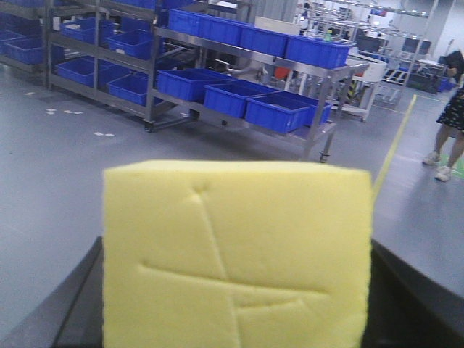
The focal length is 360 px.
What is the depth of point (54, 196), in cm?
196.8
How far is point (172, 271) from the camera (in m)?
0.079
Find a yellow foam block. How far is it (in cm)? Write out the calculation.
Pixel: (238, 239)
Edges: (104, 253), (369, 255)
Span in pixels = √((369 − 104)² + (255 − 253)²) = 265 px
Actual span ≈ 6.0 cm
Depth = focal length × actual span ÷ span in pixels = 360 × 6.0 ÷ 265 = 8.2 cm
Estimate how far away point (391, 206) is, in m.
2.569
